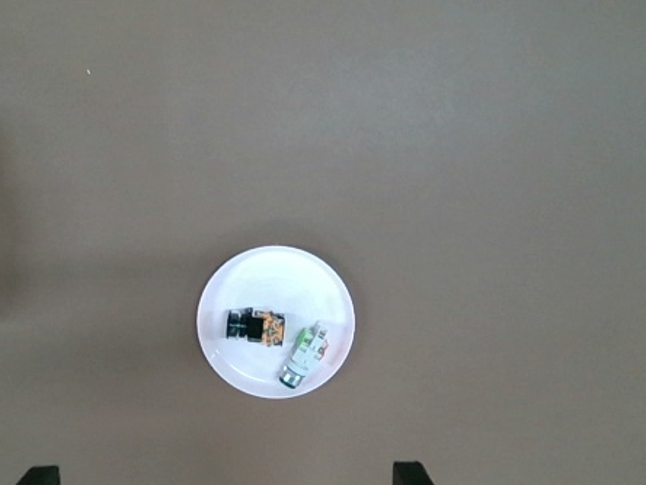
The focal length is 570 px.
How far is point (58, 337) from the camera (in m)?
0.690
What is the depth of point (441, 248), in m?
0.653
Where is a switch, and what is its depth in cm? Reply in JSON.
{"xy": [256, 326], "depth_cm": 64.8}
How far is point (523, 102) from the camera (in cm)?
62.1
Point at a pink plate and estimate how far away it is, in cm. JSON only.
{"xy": [264, 283], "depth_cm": 66.3}
